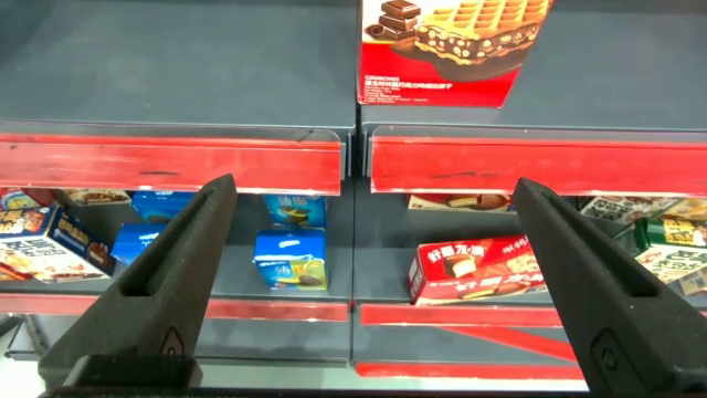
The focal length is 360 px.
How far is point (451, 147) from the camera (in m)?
0.231
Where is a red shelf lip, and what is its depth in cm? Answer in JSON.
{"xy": [440, 165], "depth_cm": 23.7}
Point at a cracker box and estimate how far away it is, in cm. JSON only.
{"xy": [465, 270], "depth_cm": 49.3}
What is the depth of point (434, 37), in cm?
19.4
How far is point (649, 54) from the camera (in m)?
0.268
